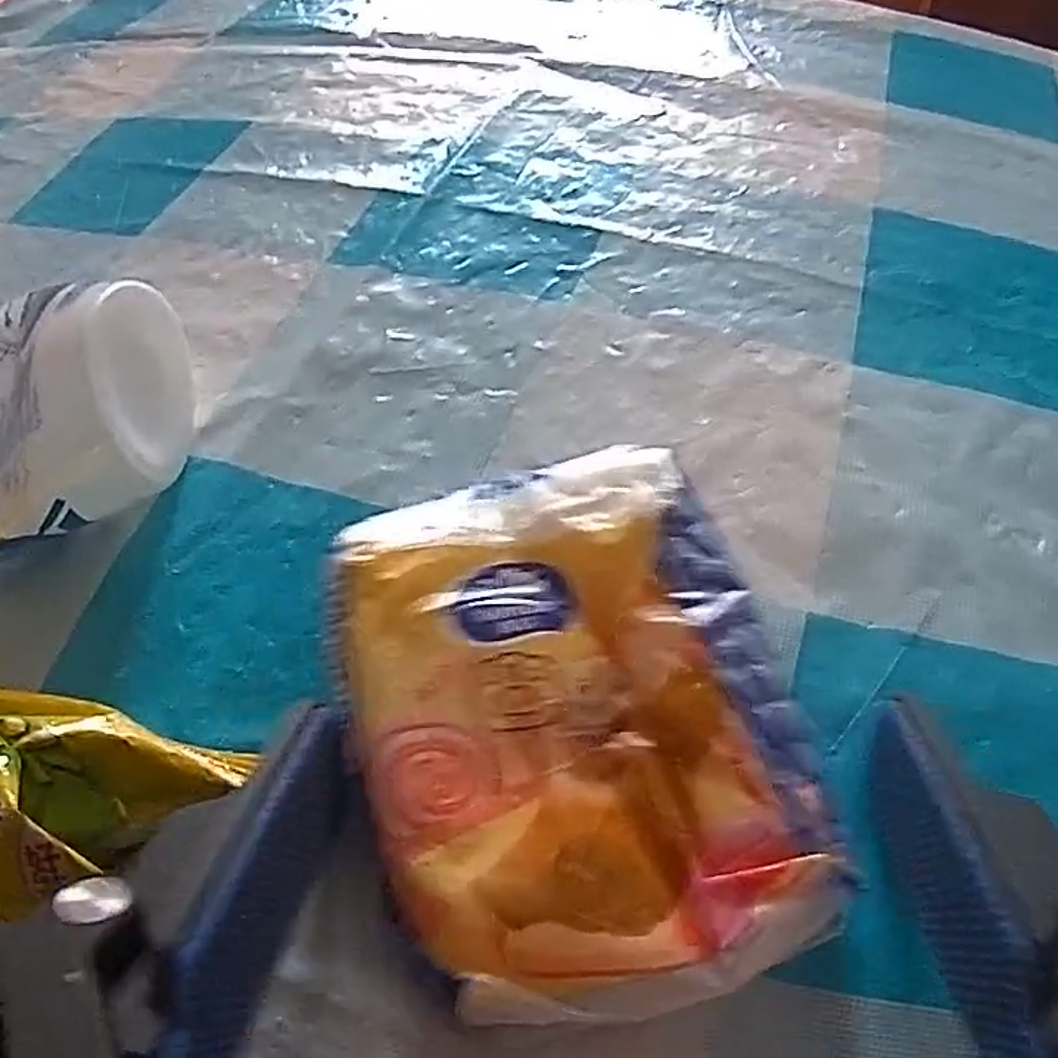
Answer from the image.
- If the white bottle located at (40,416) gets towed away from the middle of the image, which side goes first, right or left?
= left
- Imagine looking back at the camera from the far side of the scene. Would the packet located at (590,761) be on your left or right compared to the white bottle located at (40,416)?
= left
